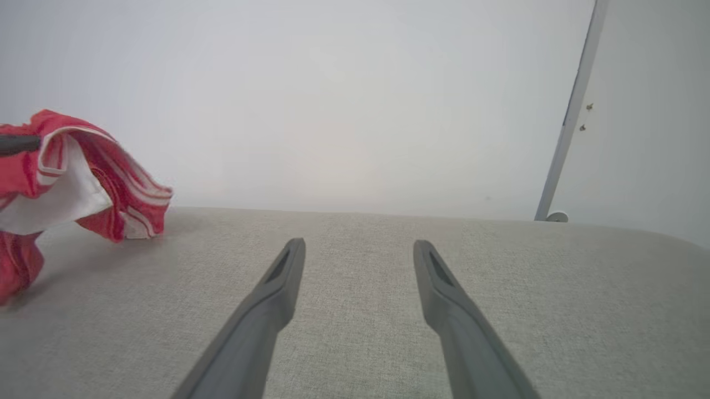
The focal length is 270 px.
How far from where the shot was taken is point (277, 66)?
459 millimetres

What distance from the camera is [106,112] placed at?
0.541 m

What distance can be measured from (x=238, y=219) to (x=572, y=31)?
55.5 cm

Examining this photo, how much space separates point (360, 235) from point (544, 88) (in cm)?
37.5

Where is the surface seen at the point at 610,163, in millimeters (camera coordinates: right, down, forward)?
(476, -65, 492)

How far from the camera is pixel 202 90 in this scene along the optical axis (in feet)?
1.622

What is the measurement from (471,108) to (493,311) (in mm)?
340

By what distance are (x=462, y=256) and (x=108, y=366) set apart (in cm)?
32.0

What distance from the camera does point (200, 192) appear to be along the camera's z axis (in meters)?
0.597

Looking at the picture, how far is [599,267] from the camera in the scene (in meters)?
0.266

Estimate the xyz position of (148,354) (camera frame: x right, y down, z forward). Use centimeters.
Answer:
(-15.9, 12.2, 20.6)

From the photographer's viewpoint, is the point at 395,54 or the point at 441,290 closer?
the point at 441,290

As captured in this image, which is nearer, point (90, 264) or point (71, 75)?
point (90, 264)

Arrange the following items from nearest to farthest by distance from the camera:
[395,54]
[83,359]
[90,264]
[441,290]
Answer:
1. [441,290]
2. [83,359]
3. [90,264]
4. [395,54]

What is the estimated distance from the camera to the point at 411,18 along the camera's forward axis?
1.324 feet

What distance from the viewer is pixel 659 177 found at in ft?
1.599

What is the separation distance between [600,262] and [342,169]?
392 mm

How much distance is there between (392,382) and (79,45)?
0.744 metres

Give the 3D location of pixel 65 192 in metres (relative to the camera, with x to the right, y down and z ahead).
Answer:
(-0.273, -0.005, 0.249)

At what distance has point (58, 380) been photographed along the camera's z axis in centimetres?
19.2

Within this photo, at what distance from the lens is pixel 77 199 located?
0.255 m

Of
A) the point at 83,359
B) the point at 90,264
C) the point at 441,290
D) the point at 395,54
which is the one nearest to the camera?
the point at 441,290

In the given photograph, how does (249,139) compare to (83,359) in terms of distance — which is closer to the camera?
(83,359)
